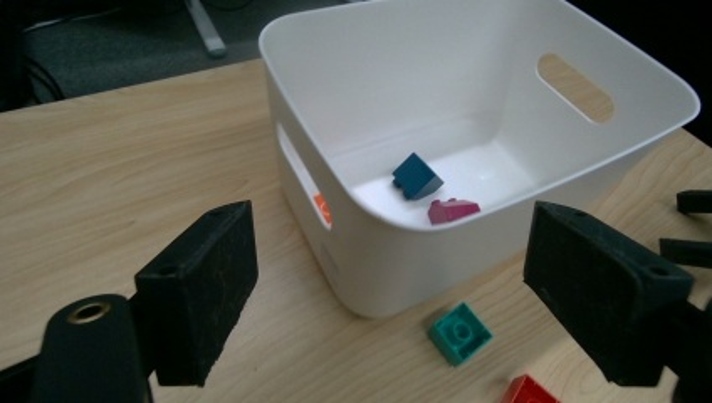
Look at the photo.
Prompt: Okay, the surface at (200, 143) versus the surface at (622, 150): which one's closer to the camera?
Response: The surface at (622, 150).

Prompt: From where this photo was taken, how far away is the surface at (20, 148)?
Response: 0.329 meters.

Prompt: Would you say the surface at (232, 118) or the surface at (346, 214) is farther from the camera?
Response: The surface at (232, 118).

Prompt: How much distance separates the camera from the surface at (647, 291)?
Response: 0.061 meters.

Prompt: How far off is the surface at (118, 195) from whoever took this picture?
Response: 0.314 meters.

